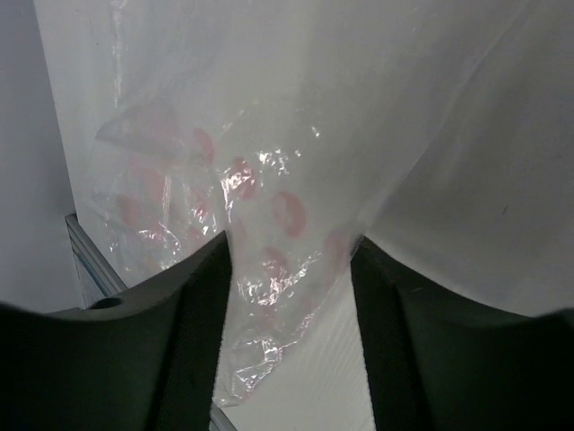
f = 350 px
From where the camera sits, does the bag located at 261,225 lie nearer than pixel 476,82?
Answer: no
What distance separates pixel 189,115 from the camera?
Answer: 9.2 inches
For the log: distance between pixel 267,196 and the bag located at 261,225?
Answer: 0.8 inches
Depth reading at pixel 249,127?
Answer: 7.6 inches
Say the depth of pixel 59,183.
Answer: 21.0 inches
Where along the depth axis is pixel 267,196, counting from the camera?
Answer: 7.7 inches
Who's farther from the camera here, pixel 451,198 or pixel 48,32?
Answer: pixel 48,32
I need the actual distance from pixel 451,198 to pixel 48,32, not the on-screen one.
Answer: 18.0 inches
